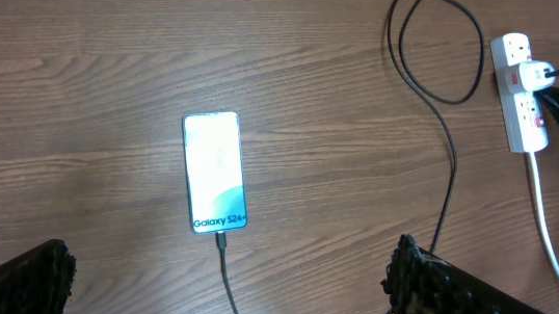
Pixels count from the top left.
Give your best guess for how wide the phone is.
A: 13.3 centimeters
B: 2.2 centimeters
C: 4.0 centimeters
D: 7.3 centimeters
D
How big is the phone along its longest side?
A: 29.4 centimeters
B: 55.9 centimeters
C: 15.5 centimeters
C
